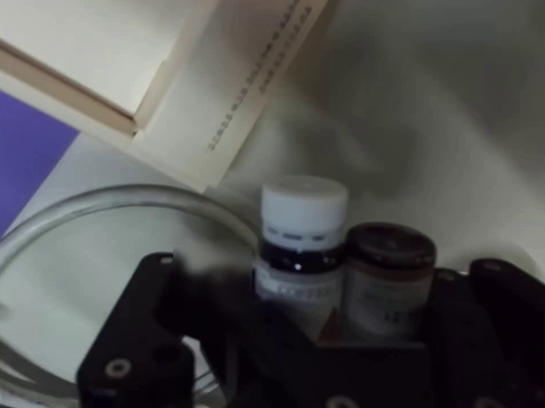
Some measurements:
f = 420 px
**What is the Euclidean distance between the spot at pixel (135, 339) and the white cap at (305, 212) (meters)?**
0.051

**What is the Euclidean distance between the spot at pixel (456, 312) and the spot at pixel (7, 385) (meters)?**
0.200

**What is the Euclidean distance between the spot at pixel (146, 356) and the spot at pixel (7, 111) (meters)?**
0.117

